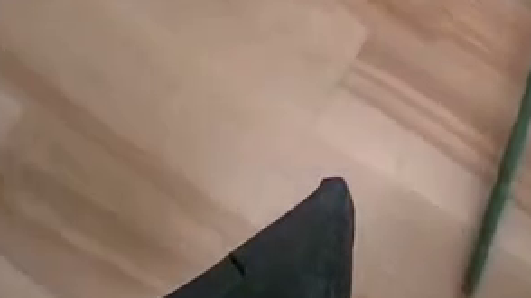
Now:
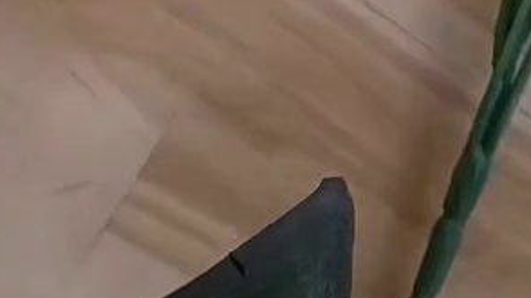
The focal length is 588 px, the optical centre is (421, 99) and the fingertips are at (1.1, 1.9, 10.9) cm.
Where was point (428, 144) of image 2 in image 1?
[524, 35]
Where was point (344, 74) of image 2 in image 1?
out of view
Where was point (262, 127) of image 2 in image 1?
[427, 28]
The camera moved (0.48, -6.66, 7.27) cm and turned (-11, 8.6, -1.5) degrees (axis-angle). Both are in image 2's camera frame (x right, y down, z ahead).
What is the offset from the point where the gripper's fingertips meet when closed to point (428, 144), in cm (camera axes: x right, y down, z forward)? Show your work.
Same point in image 1: (524, 35)
Lens distortion: small
With the camera's turn undone = (524, 35) rotated by (11, -8.6, 1.5) degrees = (440, -80)
Disparity in y = -80 - 144 = -224 px
Pixels from centre = -80 - 99 = -179 px
Depth = (focal length * move down - pixels from centre * move ahead) / disparity = (588 * (-6.66) - (-179) * 7.27) / (-224) = (-3916.08 - (-1301.33)) / (-224) = -2614.75 / (-224) = 11.7 cm
Right of the camera = (x - centre x) * depth / focal length = (428 - 421) * 11.7 / 588 = 0.1 cm
Down from the camera = (y - centre y) * depth / focal length = (144 - 99) * 11.7 / 588 = 0.9 cm
Offset = (right, down, depth) - fingertips = (0.1, 0.9, 11.7) - (1.1, 1.9, 10.9) = (-1.0, -1.0, 0.8) cm
Would the fingertips close on that exact spot? maybe
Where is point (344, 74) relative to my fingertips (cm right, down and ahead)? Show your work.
Same point in image 1: out of view, so can't triangulate
Depth: about 11.6 cm
Right of the camera = (x - centre x) * depth / focal length = (344 - 421) * 11.6 / 588 = -1.5 cm
Down from the camera = (y - centre y) * depth / focal length = (74 - 99) * 11.6 / 588 = -0.5 cm
Offset = (right, down, depth) - fingertips = (-1.5, -0.5, 11.6) - (1.1, 1.9, 10.9) = (-2.6, -2.4, 0.7) cm
Would the fingertips close on that exact spot? no
